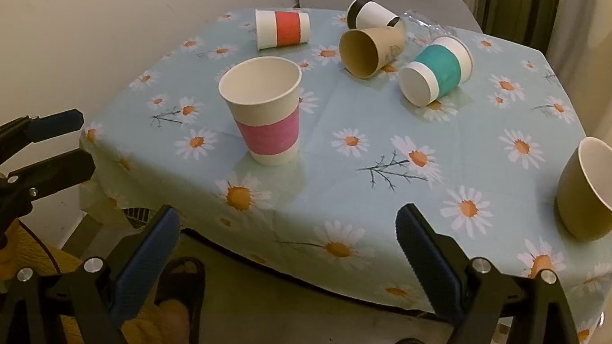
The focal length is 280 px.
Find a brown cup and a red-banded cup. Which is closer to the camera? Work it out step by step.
Brown cup: at (373, 52), depth ≈ 36.7 cm
Red-banded cup: at (282, 28), depth ≈ 43.9 cm
Depths: 36.7 < 43.9
Closer to the camera: brown cup
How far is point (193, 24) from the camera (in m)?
0.972
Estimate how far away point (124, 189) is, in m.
0.394
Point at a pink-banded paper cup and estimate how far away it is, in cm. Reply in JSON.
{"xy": [265, 111], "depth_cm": 22.5}
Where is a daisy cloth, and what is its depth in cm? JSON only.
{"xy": [493, 195], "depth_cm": 21.4}
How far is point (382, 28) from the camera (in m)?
0.376
